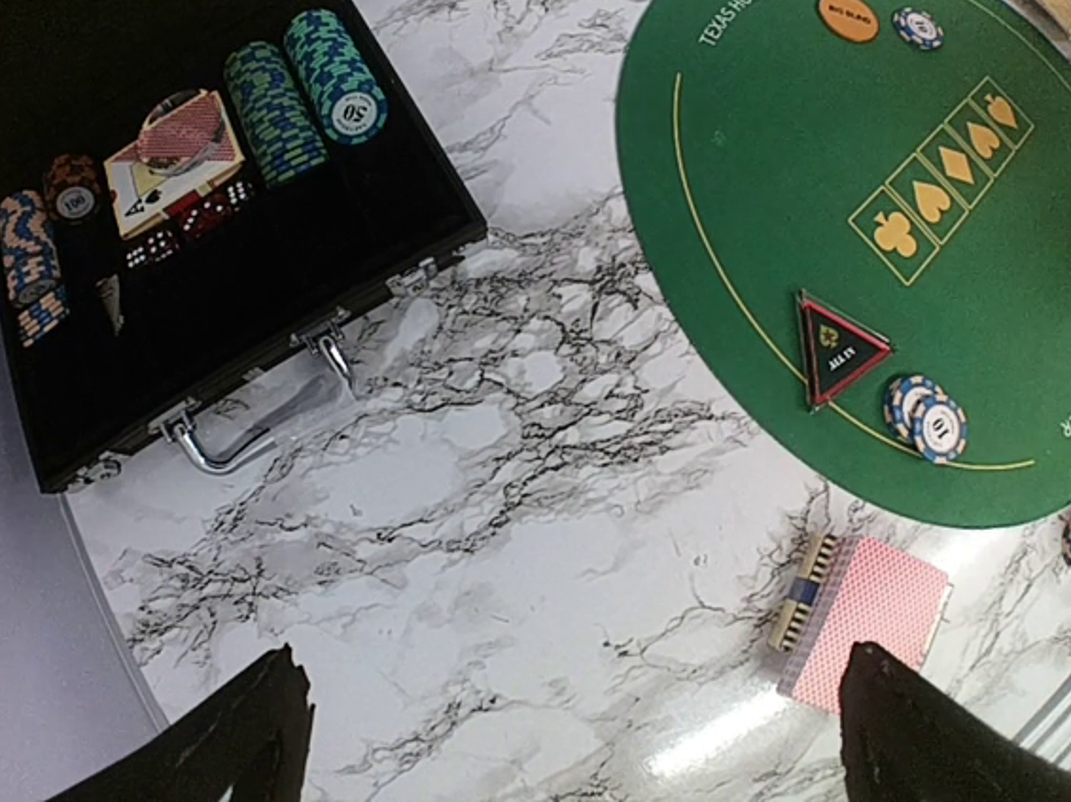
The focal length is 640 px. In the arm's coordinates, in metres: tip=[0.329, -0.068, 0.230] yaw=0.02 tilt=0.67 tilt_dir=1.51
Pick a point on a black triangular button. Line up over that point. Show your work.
Black triangular button: pixel (842, 348)
Where the gripper would land: (547, 572)
Offset right in the picture ≈ 0.168 m
Offset up in the picture ≈ 0.114 m
Picture right, in the arm's axes = (cos(yaw), sin(yaw)) = (cos(0.02), sin(0.02)) = (1.000, 0.020)
Picture up, in the arm's axes = (-sin(yaw), cos(yaw)) = (-0.020, 1.000)
Move = offset right × picture right + offset up × picture up = 0.168 × (1.000, 0.020) + 0.114 × (-0.020, 1.000) = (0.166, 0.117) m
Goal = tip + move = (0.329, -0.068) + (0.166, 0.117) = (0.495, 0.049) m
Length of the move = √(0.166² + 0.117²) = 0.203 m
Already lined up (within 0.02 m)? 0.203 ≥ 0.02, so no
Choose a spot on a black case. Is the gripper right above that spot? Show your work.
Black case: pixel (97, 6)
Where the gripper would land: (547, 572)
Offset right in the picture ≈ -0.260 m
Offset up in the picture ≈ 0.294 m
Picture right, in the arm's axes = (cos(yaw), sin(yaw)) = (cos(0.02), sin(0.02)) = (1.000, 0.020)
Picture up, in the arm's axes = (-sin(yaw), cos(yaw)) = (-0.020, 1.000)
Move = offset right × picture right + offset up × picture up = -0.260 × (1.000, 0.020) + 0.294 × (-0.020, 1.000) = (-0.266, 0.289) m
Goal = tip + move = (0.329, -0.068) + (-0.266, 0.289) = (0.063, 0.221) m
Length of the move = √((-0.266)² + 0.289²) = 0.393 m
Lined up (within 0.02 m)? 0.393 ≥ 0.02, so no
